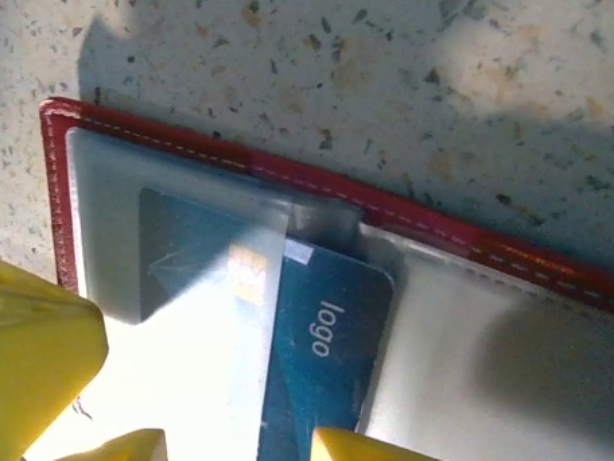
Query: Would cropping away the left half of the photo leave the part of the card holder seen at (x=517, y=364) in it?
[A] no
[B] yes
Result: B
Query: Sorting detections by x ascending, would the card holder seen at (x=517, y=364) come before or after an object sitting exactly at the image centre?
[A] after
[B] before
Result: A
